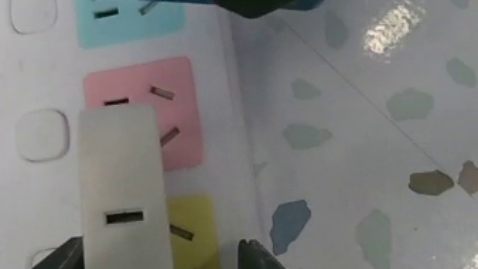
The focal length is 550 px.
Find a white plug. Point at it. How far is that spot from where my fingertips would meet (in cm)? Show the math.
Where the fingertips would meet: pixel (165, 250), depth ~ 14.8 cm
White plug: pixel (133, 255), depth ~ 10.9 cm
Ahead = object depth - fingertip depth = 10.9 - 14.8 = -3.9 cm
Right of the fingertips ~ -0.4 cm
Down from the fingertips ~ -0.5 cm
Straight-line distance = sqrt(ahead**2 + right**2 + down**2) = sqrt((-3.9)**2 + (-0.4)**2 + (-0.5)**2) = 4.0 cm
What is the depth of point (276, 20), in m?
0.194
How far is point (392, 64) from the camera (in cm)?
18.6
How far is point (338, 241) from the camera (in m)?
0.179
